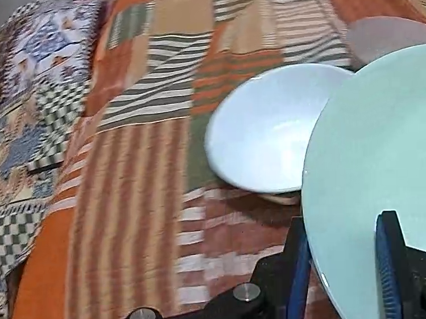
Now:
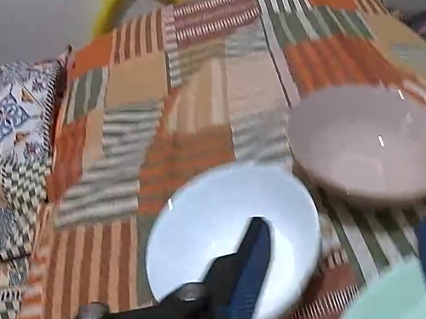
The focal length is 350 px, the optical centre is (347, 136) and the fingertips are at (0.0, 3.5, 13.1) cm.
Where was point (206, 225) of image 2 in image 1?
[265, 113]
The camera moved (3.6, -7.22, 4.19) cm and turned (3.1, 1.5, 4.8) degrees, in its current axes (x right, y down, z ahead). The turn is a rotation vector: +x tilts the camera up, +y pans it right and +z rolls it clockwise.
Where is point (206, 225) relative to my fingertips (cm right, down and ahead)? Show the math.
In image 1: (265, 113)
Lens distortion: too large to triangulate
Depth ~ 27.5 cm
Right of the camera ~ -12.1 cm
Down from the camera ~ 7.6 cm
Offset = (right, down, depth) - fingertips = (-12.1, 7.6, 27.5) - (0.0, 3.5, 13.1) = (-12.1, 4.1, 14.4) cm
Between the fingers? no
